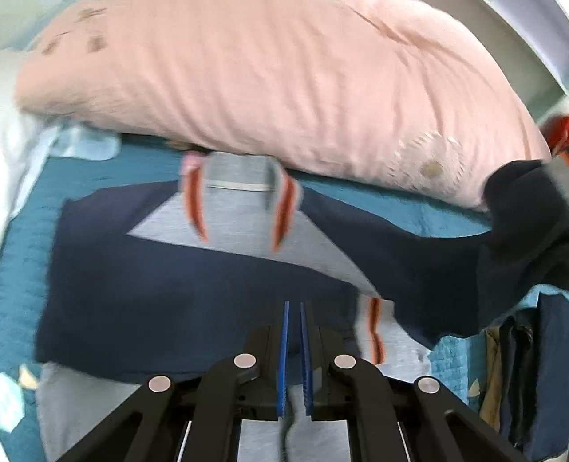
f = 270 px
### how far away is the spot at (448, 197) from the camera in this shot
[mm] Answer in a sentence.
The z-distance from the camera to the spot at (448, 197) is 371 millimetres.

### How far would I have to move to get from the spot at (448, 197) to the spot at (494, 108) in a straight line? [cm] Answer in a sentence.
Measured point to point, the spot at (448, 197) and the spot at (494, 108) are 16.8 centimetres apart.

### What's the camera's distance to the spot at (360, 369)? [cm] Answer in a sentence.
The depth of the spot at (360, 369) is 7.2 centimetres.

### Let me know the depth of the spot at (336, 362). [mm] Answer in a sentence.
From the viewpoint of this photo, the spot at (336, 362) is 75 millimetres away.

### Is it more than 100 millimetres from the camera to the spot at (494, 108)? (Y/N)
Y

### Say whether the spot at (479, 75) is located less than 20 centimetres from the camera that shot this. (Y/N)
N

